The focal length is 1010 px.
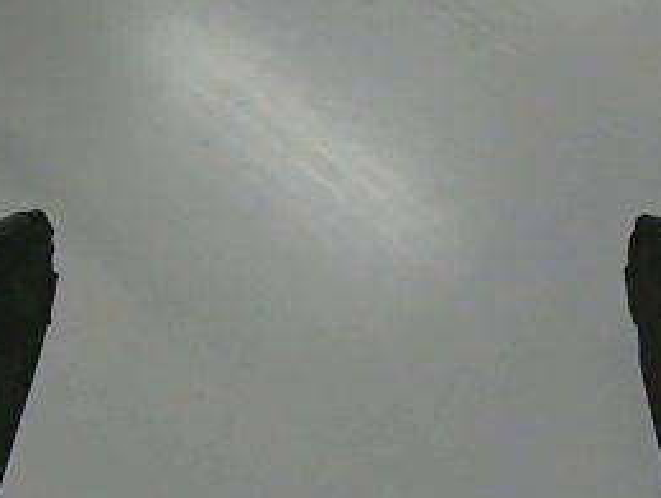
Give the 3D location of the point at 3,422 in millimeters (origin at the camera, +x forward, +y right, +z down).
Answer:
(137, -43, 22)

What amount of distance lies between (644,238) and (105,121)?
314mm

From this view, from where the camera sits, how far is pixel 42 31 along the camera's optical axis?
42.6 cm

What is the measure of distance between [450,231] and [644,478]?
0.10 meters

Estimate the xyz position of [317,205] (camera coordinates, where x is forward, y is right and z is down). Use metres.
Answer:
(0.379, -0.005, -0.017)

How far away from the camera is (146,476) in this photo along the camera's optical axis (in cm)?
43.2

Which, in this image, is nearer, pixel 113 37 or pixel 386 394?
pixel 386 394

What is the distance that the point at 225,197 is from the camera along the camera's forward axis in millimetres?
397

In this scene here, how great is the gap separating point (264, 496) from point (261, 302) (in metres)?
0.08

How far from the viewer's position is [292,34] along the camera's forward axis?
37.4 cm

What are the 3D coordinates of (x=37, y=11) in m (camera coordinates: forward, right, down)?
(0.426, -0.126, -0.102)

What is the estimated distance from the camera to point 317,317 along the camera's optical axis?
1.267ft

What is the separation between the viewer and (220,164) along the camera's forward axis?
0.40 metres

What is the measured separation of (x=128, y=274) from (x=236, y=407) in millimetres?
70

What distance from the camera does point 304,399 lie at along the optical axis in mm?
393

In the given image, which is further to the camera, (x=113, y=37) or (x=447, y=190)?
(x=113, y=37)

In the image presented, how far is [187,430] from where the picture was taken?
41.9cm

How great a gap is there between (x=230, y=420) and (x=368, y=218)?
10.2 centimetres

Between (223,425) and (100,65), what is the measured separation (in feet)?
0.51

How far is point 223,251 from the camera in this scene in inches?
15.77
